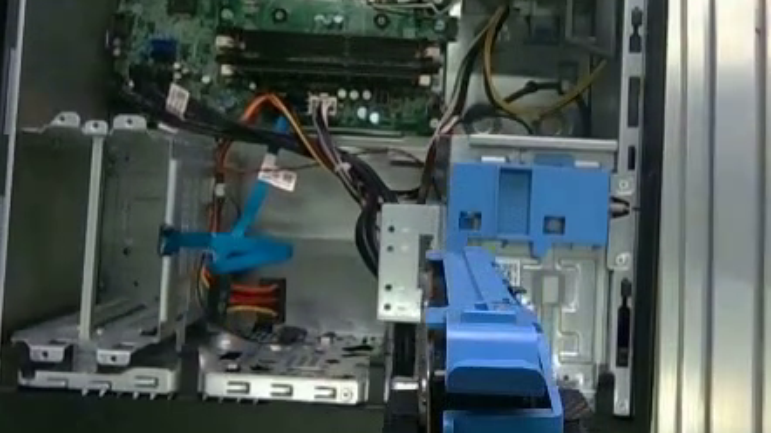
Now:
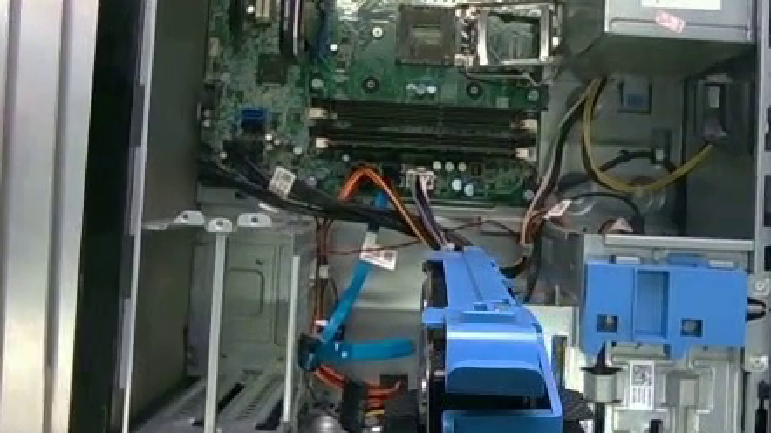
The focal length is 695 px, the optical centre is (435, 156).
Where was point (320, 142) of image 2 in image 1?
[225, 69]
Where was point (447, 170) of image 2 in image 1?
[352, 98]
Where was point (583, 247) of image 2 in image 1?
[451, 148]
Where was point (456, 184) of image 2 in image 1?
[361, 112]
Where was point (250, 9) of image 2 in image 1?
out of view
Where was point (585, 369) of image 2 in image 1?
hidden
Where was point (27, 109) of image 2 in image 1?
out of view
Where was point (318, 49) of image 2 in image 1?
out of view
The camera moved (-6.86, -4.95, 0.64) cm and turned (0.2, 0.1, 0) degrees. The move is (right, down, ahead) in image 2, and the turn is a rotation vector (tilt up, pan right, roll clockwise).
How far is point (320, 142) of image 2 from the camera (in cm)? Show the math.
Match in image 1: (225, 69)
Lens distortion: small
Without the rotation = (225, 69) rotated by (-0.2, -0.1, 0) degrees = (224, 71)
Parallax in x = 224 - 320 = -96 px
Pixels from centre = 224 - 435 = -211 px
Depth = (focal length * move right - pixels from centre * move ahead) / parallax = (695 * (-6.86) - (-211) * 0.64) / (-96) = (-4767.7 - (-135.04)) / (-96) = -4632.66 / (-96) = 48.3 cm
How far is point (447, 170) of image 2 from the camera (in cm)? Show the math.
Match in image 1: (352, 98)
Lens distortion: small
Without the rotation = (352, 98) rotated by (-0.2, -0.1, 0) degrees = (351, 100)
Parallax in x = 351 - 447 = -96 px
Pixels from centre = 351 - 435 = -84 px
Depth = (focal length * move right - pixels from centre * move ahead) / parallax = (695 * (-6.86) - (-84) * 0.64) / (-96) = (-4767.7 - (-53.76)) / (-96) = -4713.94 / (-96) = 49.1 cm
